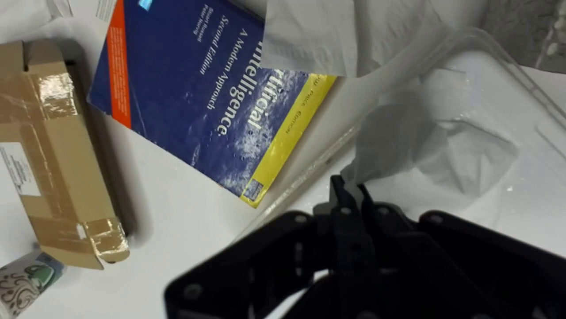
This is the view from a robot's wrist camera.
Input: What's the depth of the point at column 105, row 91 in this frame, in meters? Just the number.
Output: 0.371
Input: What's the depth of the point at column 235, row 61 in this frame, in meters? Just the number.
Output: 0.333
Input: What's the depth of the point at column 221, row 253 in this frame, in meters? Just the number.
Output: 0.101
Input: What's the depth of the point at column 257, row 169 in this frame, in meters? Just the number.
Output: 0.364
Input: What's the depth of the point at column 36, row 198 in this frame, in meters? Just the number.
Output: 0.441
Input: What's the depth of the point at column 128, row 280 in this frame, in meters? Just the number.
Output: 0.527
